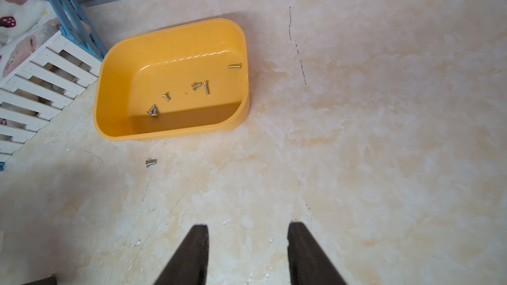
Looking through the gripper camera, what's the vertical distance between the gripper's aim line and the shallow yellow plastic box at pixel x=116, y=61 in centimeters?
up 0.3
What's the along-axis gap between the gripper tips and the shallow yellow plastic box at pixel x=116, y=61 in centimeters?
30.8
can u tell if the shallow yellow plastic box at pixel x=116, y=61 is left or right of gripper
left
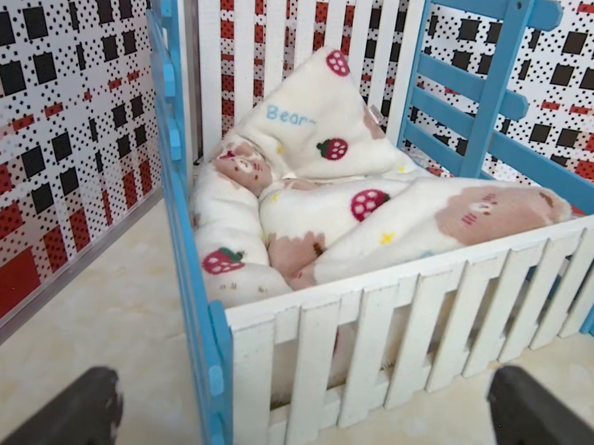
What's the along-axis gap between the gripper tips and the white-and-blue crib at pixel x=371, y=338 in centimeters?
7.9
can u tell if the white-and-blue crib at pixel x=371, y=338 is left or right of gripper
right
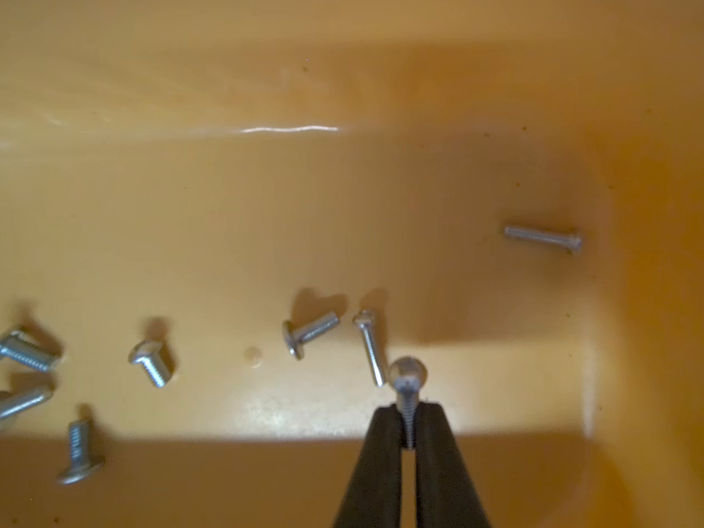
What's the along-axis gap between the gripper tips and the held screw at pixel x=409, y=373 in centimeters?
2.3
